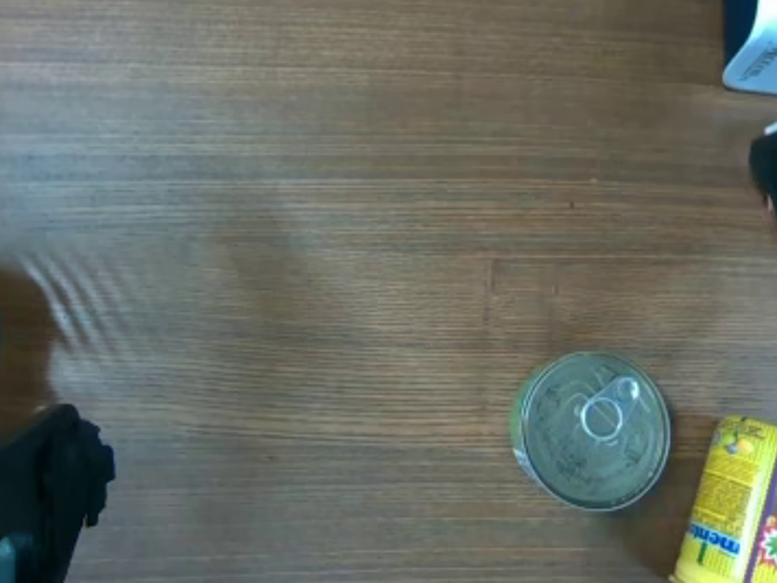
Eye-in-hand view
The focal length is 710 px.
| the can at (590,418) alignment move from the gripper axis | right: 70 mm, down: 181 mm |
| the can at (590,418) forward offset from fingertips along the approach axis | 193 mm |
